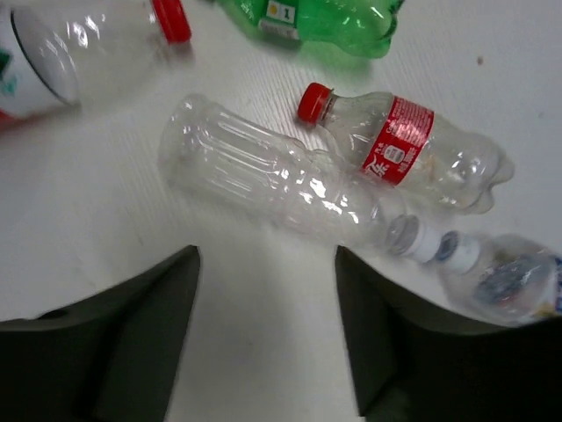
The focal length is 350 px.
Input: How much more must the gripper move forward for its fingers to be level with the green bottle? Give it in mm. Reply in plain English.
Output: The remaining forward travel before the fingers are even with the green bottle is 167mm.
Input: The black strip at [59, 98] within 300mm of the fingers' ends?
Output: Yes
Input: How far off is the white printed label at [26, 97] from whoever took this picture? Give it in mm. Reply in plain English.
Output: The white printed label at [26, 97] appears at a camera distance of 227mm.
Input: Could you work out how far sideways the hand needs to shift to line up with the green bottle? Give it in mm. Reply in plain English.
Output: Relative to the jaws, the side-to-side position of the green bottle is 60mm right.
